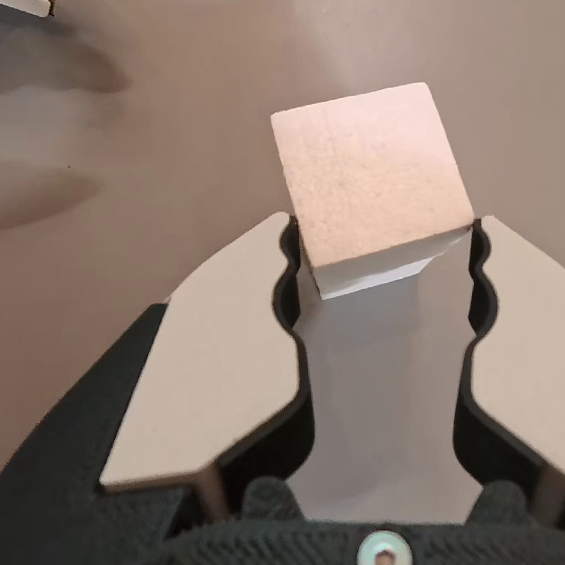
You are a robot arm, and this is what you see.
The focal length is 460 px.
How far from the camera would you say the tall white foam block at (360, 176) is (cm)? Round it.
13 cm, roughly.

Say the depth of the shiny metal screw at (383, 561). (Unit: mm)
55 mm, roughly.

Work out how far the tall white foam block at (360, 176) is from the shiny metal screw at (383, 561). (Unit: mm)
I'd say 97 mm.

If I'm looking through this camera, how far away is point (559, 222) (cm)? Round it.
About 21 cm from the camera.

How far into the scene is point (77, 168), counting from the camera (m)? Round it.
0.25 m, roughly.

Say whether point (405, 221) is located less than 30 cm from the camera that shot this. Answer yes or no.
yes

